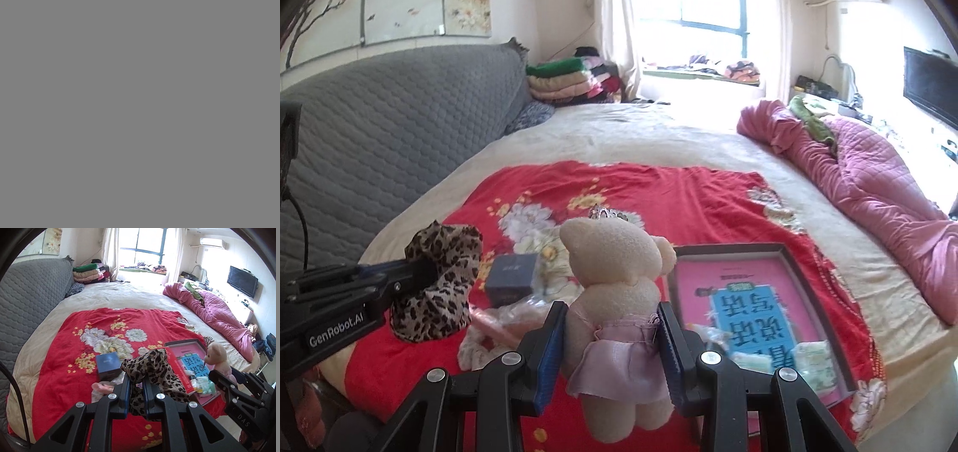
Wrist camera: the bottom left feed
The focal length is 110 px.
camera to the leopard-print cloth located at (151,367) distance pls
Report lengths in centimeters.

10.2 centimetres

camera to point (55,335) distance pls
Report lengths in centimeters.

45.6 centimetres

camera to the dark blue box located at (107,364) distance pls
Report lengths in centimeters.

31.3 centimetres

